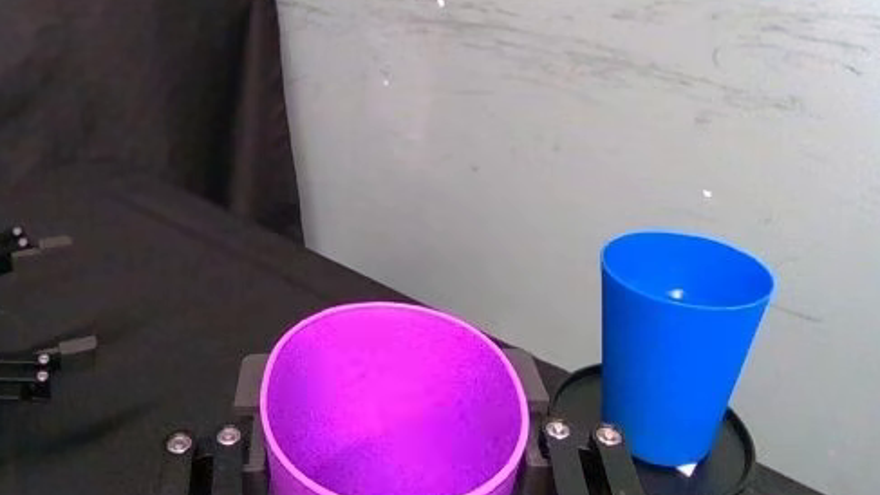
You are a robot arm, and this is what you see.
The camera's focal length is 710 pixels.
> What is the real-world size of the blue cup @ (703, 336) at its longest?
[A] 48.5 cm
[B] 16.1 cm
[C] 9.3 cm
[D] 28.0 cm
[C]
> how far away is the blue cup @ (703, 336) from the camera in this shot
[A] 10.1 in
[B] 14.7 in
[A]
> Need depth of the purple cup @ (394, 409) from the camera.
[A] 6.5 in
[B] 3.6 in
[A]
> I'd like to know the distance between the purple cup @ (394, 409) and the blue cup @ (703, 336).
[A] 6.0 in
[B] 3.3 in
[A]
